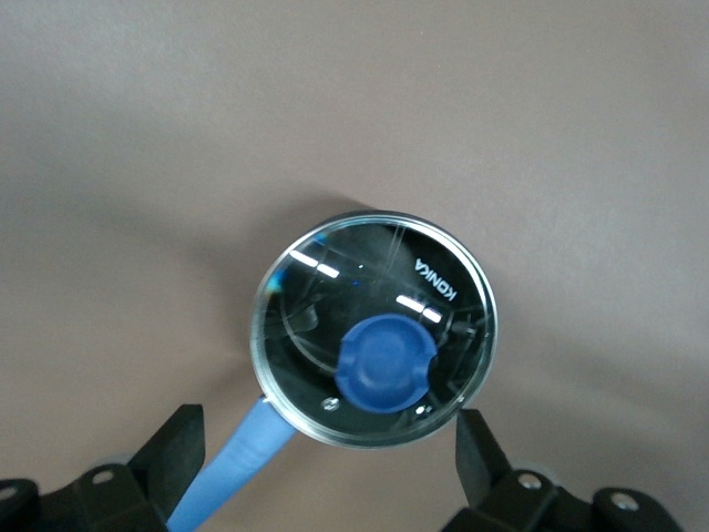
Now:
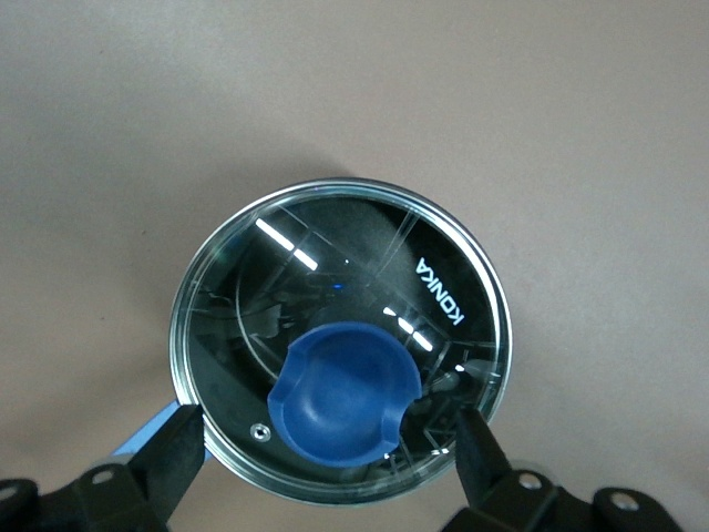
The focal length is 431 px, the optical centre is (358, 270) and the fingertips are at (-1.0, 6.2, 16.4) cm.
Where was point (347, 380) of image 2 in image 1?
[385, 354]
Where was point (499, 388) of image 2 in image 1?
[492, 338]
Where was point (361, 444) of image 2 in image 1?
[403, 394]
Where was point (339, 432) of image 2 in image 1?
[387, 389]
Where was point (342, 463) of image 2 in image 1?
[393, 409]
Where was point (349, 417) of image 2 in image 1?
[391, 378]
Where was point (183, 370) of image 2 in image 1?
[266, 374]
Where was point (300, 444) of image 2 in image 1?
[363, 402]
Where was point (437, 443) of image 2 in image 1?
[458, 390]
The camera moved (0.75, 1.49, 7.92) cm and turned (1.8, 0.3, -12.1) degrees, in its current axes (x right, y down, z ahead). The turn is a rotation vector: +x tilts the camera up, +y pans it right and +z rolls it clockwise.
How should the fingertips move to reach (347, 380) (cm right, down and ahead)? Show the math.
Match in image 1: (385, 354)
Lens distortion: small
Without the rotation = (385, 354) rotated by (-1.8, -0.3, 12.1) degrees = (363, 372)
Shift in x = 363 - 347 = 16 px
Pixels from centre = 363 - 358 = 5 px
Depth = (focal length * move right - pixels from centre * move ahead) / shift = (431 * 0.75 - 5 * 7.92) / 16 = (323.25 - 39.6) / 16 = 283.65 / 16 = 17.7 cm
Right of the camera = (x - centre x) * depth / focal length = (347 - 358) * 17.7 / 431 = -0.5 cm
Down from the camera = (y - centre y) * depth / focal length = (380 - 270) * 17.7 / 431 = 4.5 cm
From the fingertips = (right, down, depth) - fingertips = (-0.5, 4.5, 17.7) - (-1.0, 6.2, 16.4) = (0.5, -1.7, 1.3) cm
Between the fingers? maybe
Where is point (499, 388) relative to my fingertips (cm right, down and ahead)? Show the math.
Match in image 1: (492, 338)
Lens distortion: small
Without the rotation = (492, 338) rotated by (-1.8, -0.3, 12.1) degrees = (472, 378)
Shift in x = 472 - 499 = -27 px
Pixels from centre = 472 - 358 = 114 px
Depth = (focal length * move right - pixels from centre * move ahead) / shift = (431 * 0.75 - 114 * 7.92) / (-27) = (323.25 - 902.88) / (-27) = -579.63 / (-27) = 21.5 cm
Right of the camera = (x - centre x) * depth / focal length = (499 - 358) * 21.5 / 431 = 7.0 cm
Down from the camera = (y - centre y) * depth / focal length = (388 - 270) * 21.5 / 431 = 5.9 cm
From the fingertips = (right, down, depth) - fingertips = (7.0, 5.9, 21.5) - (-1.0, 6.2, 16.4) = (8.0, -0.3, 5.1) cm
Between the fingers? no
